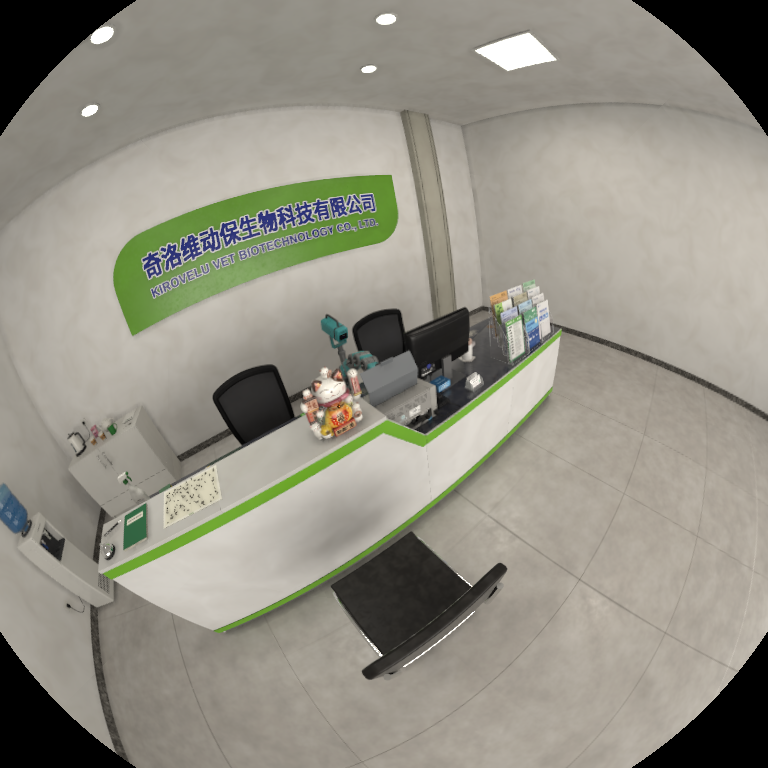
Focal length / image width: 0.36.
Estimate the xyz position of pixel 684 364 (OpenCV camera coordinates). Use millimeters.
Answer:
(3995, -259, 2069)

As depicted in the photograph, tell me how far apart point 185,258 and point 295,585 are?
281.8cm

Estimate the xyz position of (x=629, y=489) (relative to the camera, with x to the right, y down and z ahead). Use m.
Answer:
(1.871, 0.804, 1.393)

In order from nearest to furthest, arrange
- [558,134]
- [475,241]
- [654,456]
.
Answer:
1. [654,456]
2. [558,134]
3. [475,241]

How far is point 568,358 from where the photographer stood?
9.902 ft

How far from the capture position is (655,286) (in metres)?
2.110

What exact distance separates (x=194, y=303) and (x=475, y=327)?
2.715m

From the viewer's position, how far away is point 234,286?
237.3cm

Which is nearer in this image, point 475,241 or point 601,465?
point 601,465

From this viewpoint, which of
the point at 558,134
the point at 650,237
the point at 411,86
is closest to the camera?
the point at 411,86

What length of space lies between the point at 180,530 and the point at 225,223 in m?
2.611

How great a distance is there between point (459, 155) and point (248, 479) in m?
5.024

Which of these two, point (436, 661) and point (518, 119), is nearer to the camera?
point (436, 661)

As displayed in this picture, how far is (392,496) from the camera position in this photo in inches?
55.02

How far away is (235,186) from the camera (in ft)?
6.439

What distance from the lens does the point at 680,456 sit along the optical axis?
4.500ft

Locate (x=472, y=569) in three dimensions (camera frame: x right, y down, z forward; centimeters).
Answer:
(53.1, 111.4, 133.4)

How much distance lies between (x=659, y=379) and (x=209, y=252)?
17.468 ft

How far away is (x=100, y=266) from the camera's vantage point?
55.96 inches

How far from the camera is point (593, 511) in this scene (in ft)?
4.547

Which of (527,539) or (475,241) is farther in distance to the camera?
(475,241)

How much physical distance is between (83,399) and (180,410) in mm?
1233

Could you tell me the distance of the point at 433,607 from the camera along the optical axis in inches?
33.61
